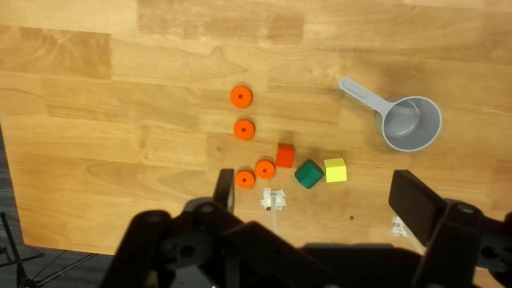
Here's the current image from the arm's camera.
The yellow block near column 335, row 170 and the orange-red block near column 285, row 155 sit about 9.1 cm from each other.
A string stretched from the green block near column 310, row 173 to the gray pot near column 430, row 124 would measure 20.3 cm.
